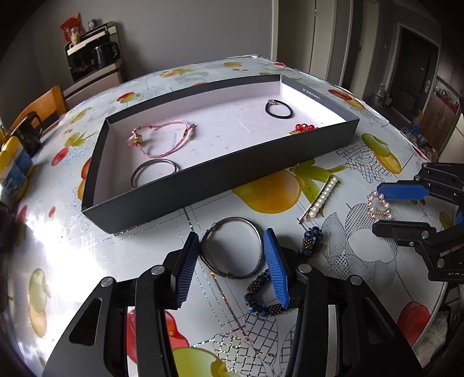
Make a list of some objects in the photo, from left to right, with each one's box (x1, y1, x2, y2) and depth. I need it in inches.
1. black shallow box: [82, 75, 359, 233]; 8.3 in
2. pink braided bracelet: [127, 120, 196, 158]; 7.3 in
3. blue beaded bracelet: [244, 269, 285, 318]; 3.9 in
4. red beaded jewelry: [289, 123, 318, 135]; 7.6 in
5. pearl hair clip: [297, 175, 339, 224]; 5.3 in
6. blue beaded bracelet: [298, 226, 323, 262]; 4.4 in
7. pearl hair clip: [367, 191, 392, 222]; 5.1 in

